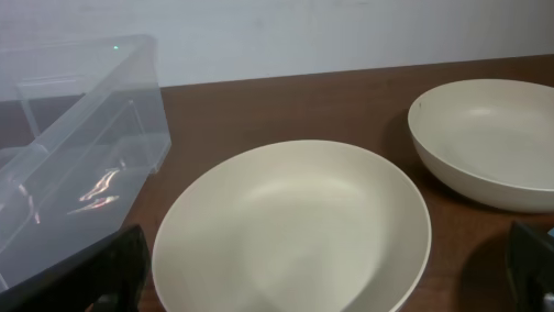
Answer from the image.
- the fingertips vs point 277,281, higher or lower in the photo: higher
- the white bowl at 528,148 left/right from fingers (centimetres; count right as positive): 23
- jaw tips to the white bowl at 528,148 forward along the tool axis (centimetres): 27
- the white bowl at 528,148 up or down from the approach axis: down
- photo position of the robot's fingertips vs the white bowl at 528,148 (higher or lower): lower
